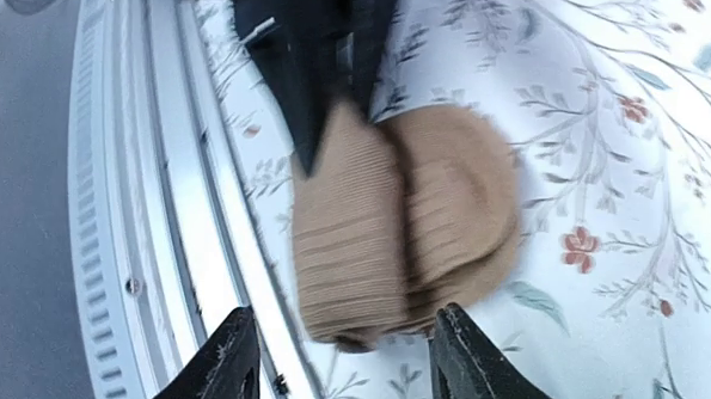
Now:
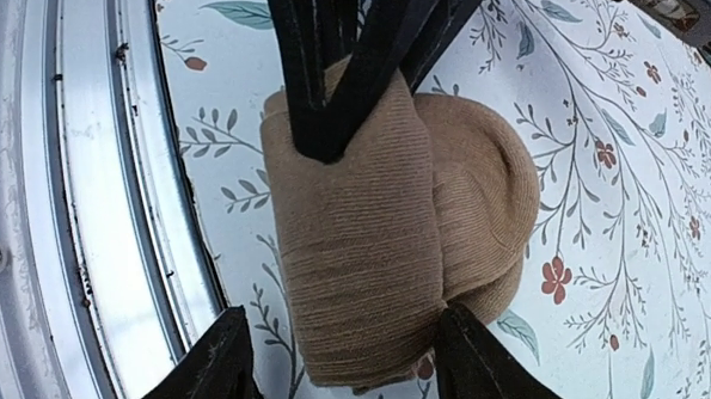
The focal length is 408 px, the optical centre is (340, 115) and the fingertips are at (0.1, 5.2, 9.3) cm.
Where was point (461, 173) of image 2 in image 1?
[441, 169]
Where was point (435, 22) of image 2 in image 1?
[361, 53]
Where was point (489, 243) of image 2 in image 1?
[468, 225]
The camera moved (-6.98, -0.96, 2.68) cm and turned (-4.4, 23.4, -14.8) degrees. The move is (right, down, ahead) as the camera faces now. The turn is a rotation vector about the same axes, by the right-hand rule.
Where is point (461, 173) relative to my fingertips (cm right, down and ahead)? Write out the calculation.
Same point in image 1: (441, 169)
Lens distortion: small
Without the rotation = (441, 169) rotated by (4.4, -23.4, 14.8) degrees = (261, 139)
Parallax in x = 261 - 461 = -200 px
Pixels from centre = 261 - 340 = -79 px
Depth = (focal length × move right - pixels from centre × move ahead) / parallax = (408 × (-6.98) - (-79) × 2.68) / (-200) = (-2847.84 - (-211.72)) / (-200) = -2636.12 / (-200) = 13.2 cm
Right of the camera ≈ 4.1 cm
Down from the camera ≈ 2.0 cm
Offset = (right, down, depth) - fingertips = (4.1, 2.0, 13.2) - (0.1, 5.2, 9.3) = (4.0, -3.2, 3.9) cm
Between the fingers? no
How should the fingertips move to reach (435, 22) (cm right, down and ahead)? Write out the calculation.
Same point in image 1: (361, 53)
Lens distortion: small
Without the rotation = (361, 53) rotated by (4.4, -23.4, 14.8) degrees = (210, 1)
Parallax in x = 210 - 435 = -225 px
Pixels from centre = 210 - 340 = -130 px
Depth = (focal length × move right - pixels from centre × move ahead) / parallax = (408 × (-6.98) - (-130) × 2.68) / (-225) = (-2847.84 - (-348.4)) / (-225) = -2499.44 / (-225) = 11.1 cm
Right of the camera = (x - centre x) × depth / focal length = (435 - 340) × 11.1 / 408 = 2.6 cm
Down from the camera = (y - centre y) × depth / focal length = (22 - 115) × 11.1 / 408 = -2.5 cm
Offset = (right, down, depth) - fingertips = (2.6, -2.5, 11.1) - (0.1, 5.2, 9.3) = (2.5, -7.7, 1.8) cm
Between the fingers? no
